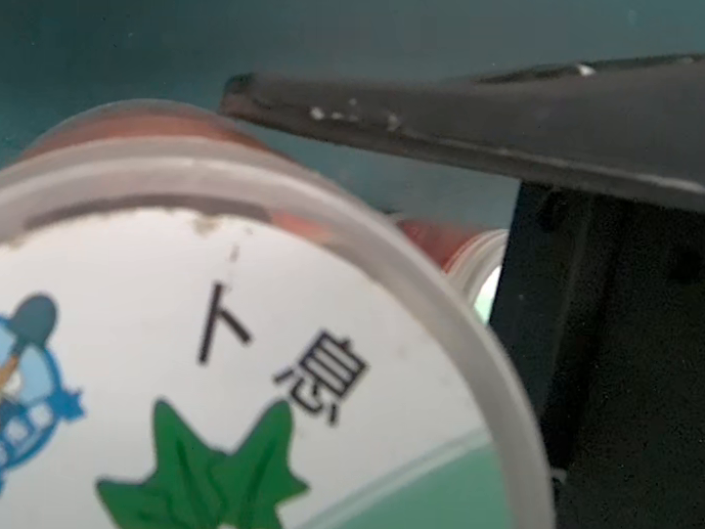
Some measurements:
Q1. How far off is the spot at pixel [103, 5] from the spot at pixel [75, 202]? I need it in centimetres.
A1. About 25.2 centimetres.

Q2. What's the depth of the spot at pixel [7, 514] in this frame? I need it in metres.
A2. About 0.061 metres.

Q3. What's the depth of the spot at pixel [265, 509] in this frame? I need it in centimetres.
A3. About 6.8 centimetres.

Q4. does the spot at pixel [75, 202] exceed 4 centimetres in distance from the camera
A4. Yes.

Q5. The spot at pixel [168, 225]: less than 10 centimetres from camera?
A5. Yes.

